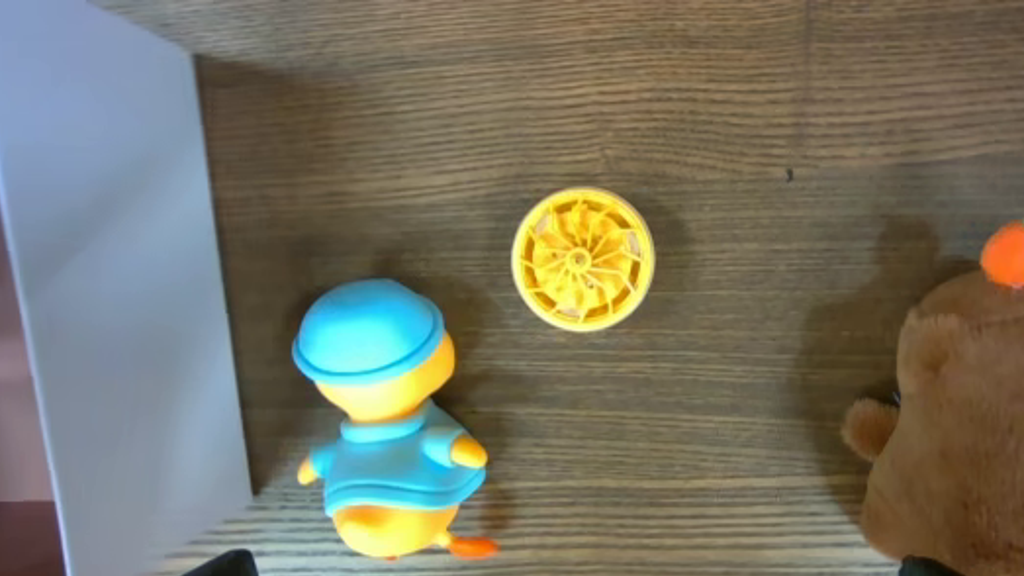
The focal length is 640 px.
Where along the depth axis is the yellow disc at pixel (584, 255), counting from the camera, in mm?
Looks like 227 millimeters.
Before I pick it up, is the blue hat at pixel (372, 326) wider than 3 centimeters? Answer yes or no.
yes
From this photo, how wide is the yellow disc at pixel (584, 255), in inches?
Approximately 2.0 inches.
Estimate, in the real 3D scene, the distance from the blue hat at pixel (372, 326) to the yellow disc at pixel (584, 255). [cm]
Close to 7.7 centimeters.
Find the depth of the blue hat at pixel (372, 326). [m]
It's about 0.217 meters away.
